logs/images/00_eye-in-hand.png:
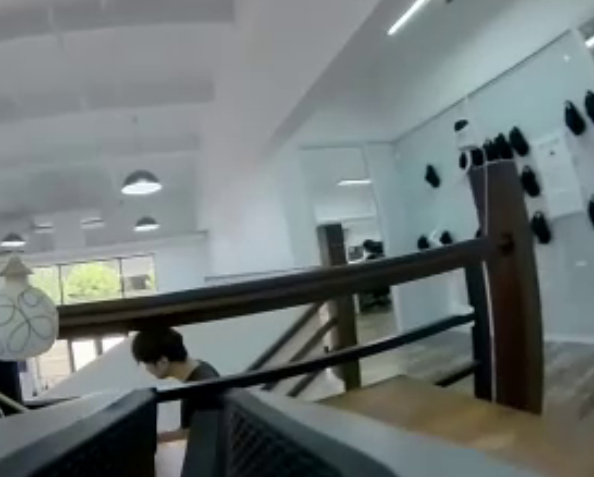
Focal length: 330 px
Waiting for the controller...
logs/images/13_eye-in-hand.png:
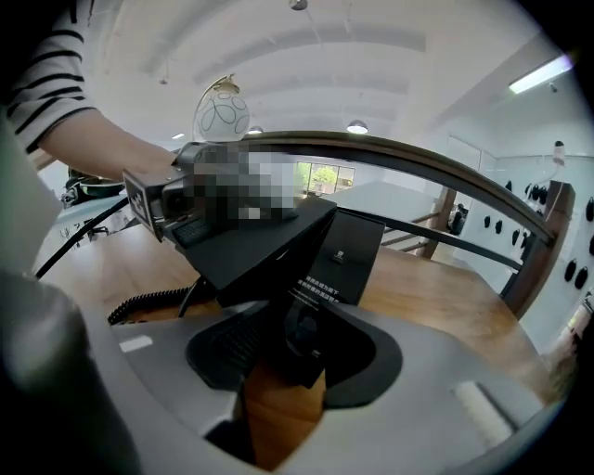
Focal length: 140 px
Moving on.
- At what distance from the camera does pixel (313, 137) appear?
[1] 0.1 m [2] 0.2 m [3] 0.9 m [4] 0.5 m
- 4
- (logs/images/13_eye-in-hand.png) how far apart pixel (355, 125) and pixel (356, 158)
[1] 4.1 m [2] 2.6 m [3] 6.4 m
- 1
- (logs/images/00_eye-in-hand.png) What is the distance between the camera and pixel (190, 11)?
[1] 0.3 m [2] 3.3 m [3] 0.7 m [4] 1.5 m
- 2
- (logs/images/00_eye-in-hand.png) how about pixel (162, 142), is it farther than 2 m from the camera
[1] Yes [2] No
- 1
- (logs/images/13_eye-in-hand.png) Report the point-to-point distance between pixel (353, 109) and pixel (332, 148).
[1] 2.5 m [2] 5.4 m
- 2
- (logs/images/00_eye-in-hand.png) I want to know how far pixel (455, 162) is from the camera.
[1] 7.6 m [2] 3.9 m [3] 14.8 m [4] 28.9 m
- 2
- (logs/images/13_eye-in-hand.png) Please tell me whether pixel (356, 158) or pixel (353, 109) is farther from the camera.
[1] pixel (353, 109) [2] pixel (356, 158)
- 1
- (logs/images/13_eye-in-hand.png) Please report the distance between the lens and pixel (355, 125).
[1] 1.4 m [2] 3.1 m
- 2
